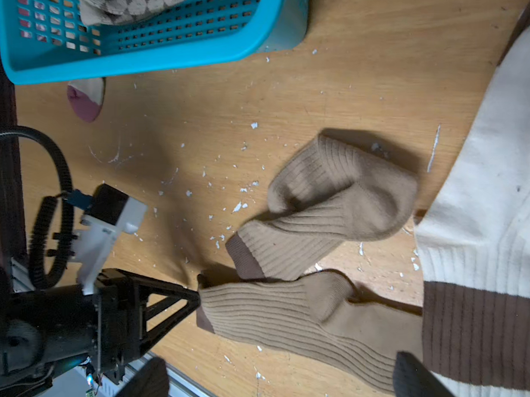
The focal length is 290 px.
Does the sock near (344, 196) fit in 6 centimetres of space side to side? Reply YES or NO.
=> NO
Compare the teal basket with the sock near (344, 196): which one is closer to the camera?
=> teal basket
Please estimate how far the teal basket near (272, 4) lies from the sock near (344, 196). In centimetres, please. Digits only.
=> 13.4
